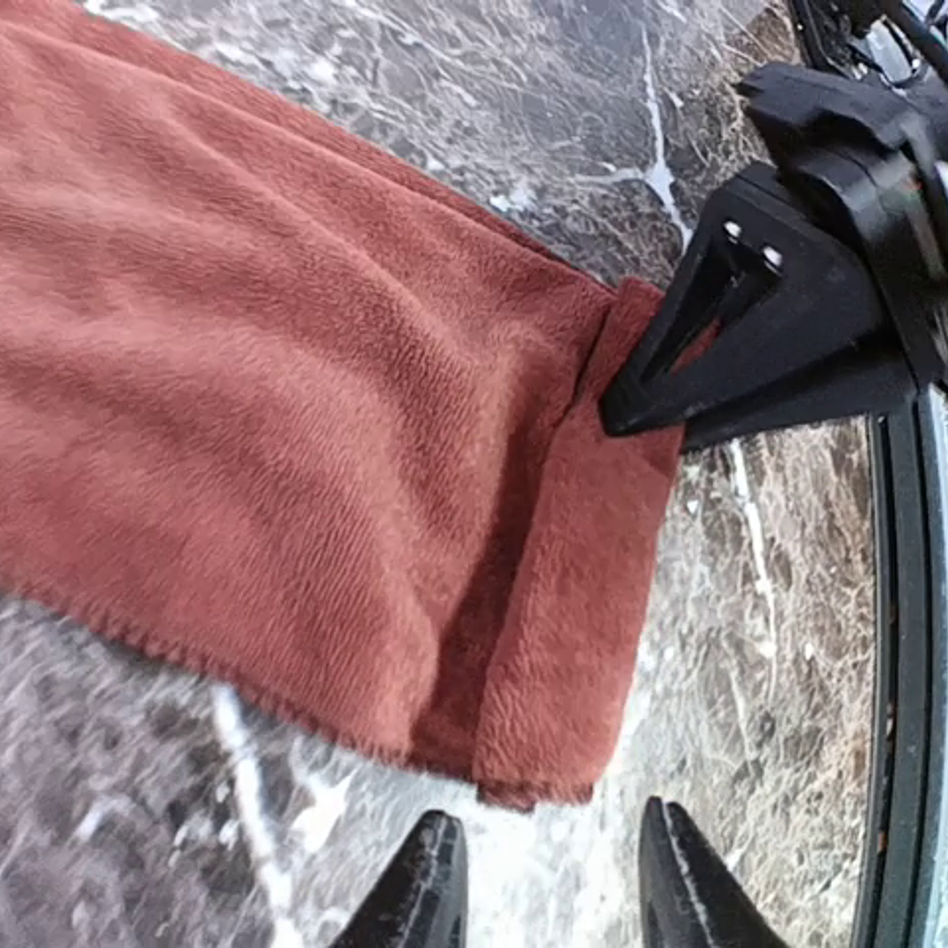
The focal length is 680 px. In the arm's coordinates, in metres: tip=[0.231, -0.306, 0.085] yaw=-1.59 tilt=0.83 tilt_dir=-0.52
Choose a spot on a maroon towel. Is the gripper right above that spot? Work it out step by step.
Maroon towel: at (259, 395)
Where the gripper would land: (423, 774)
Offset right in the picture ≈ -0.045 m
Offset up in the picture ≈ 0.085 m
Picture right, in the arm's axes = (cos(yaw), sin(yaw)) = (cos(-1.59), sin(-1.59)) = (-0.019, -1.000)
Picture up, in the arm's axes = (-sin(yaw), cos(yaw)) = (1.000, -0.019)
Move = offset right × picture right + offset up × picture up = -0.045 × (-0.019, -1.000) + 0.085 × (1.000, -0.019) = (0.086, 0.043) m
Goal = tip + move = (0.231, -0.306) + (0.086, 0.043) = (0.317, -0.263) m
Distance to move = √(0.086² + 0.043²) = 0.096 m
Lined up (within 0.02 m)? 0.096 ≥ 0.02, so no
